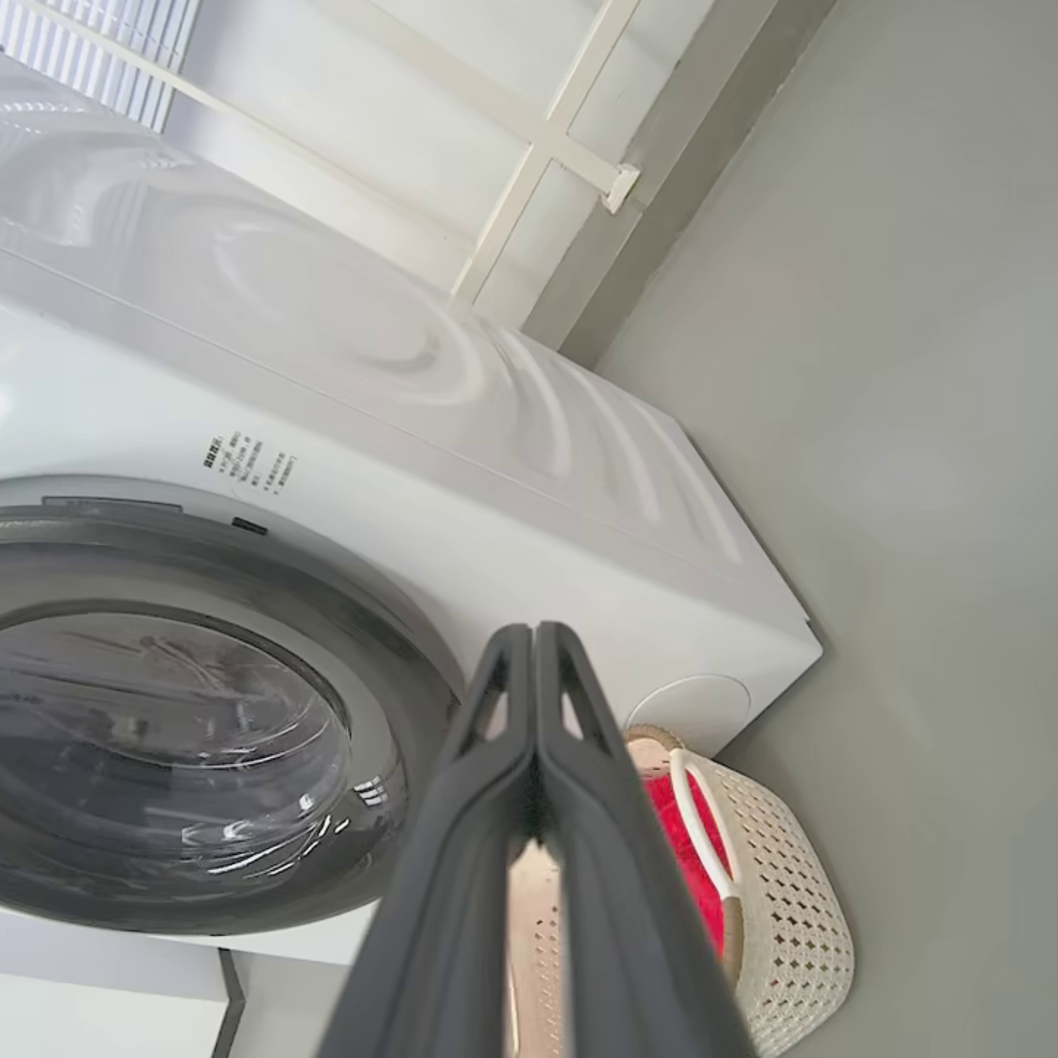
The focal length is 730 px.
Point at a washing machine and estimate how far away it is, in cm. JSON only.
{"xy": [83, 494], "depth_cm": 41.2}
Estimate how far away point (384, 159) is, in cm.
116.8
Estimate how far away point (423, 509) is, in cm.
45.2
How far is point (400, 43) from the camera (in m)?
1.07
